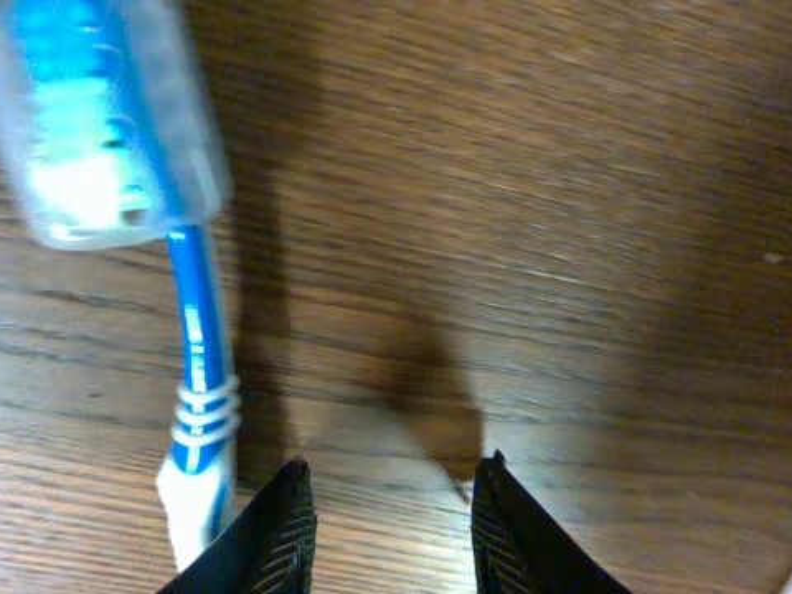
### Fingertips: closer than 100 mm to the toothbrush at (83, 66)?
Yep.

